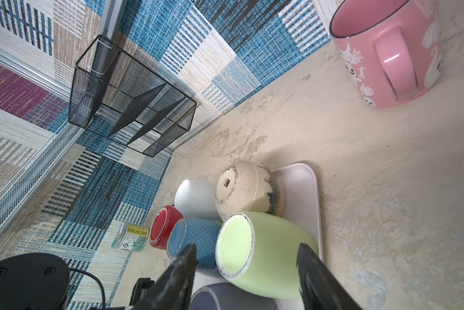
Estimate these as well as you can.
(1) On the screen, to get to the light green mug located at (259, 239), which vertical direction does the tray located at (295, 176) need to take?
Solution: Down
(2) Along the camera's depth axis, is the red mug located at (169, 215) farther or closer than the light green mug located at (259, 239)?
Solution: Farther
(3) hey, quick one: which side does the pink mug located at (386, 34) need to scoot toward to be centred horizontally in the picture?
Solution: Left
(4) Toward which side of the frame must the pink mug located at (386, 34) be moved to get to the tray located at (295, 176)? Say left or right.
Solution: Left
(5) From the light green mug located at (259, 239), is the gripper toward the right or left edge of the image?
Solution: Left
(6) With the pink mug located at (386, 34) as the reference, is the red mug located at (169, 215) to its left or right in the image?
Solution: Left
(7) down or up in the image to keep the gripper away from the pink mug located at (386, 34)?
Solution: Down
